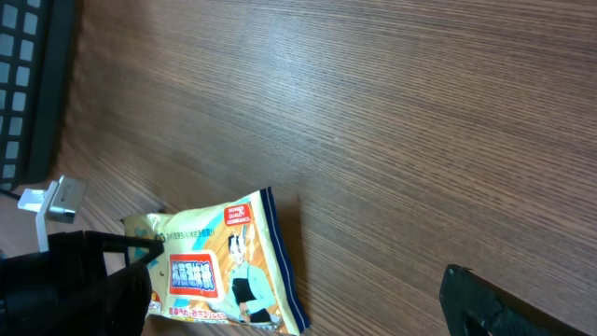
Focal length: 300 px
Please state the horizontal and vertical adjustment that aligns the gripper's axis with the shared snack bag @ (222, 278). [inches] 2.9 to the left, 6.1 down
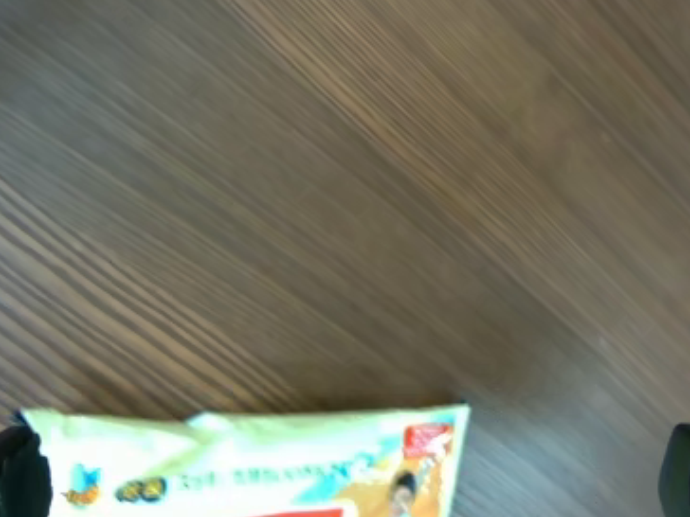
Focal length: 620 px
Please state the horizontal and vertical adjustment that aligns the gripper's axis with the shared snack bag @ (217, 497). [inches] 2.4 to the left, 5.9 down
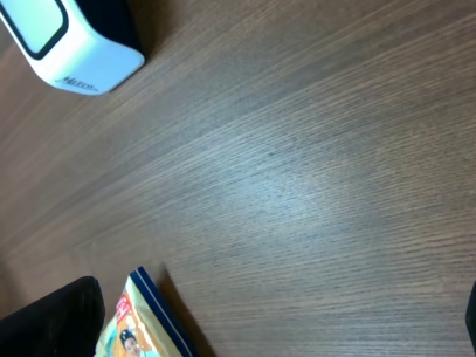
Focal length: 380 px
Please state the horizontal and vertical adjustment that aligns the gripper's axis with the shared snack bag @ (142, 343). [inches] 4.9 to the left, 8.4 down
